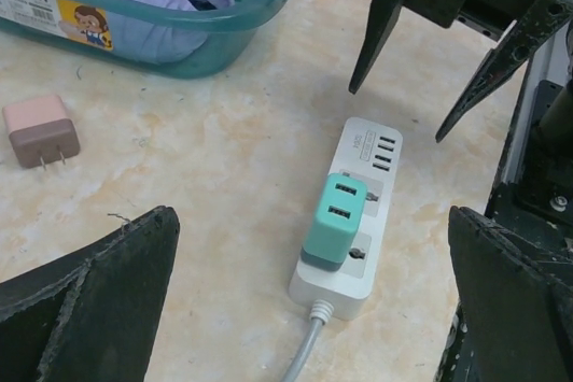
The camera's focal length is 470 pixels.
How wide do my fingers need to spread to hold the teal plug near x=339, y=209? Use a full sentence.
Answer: The real-world width of the teal plug near x=339, y=209 is close to 25 mm.
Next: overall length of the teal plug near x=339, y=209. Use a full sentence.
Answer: The span of the teal plug near x=339, y=209 along its longest direction is 58 mm.
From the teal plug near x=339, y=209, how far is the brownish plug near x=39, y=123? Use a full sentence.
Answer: The direct distance between the teal plug near x=339, y=209 and the brownish plug near x=39, y=123 works out to 224 mm.
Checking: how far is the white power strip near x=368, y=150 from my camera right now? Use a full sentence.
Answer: From the viewpoint of this photo, the white power strip near x=368, y=150 is 363 mm away.
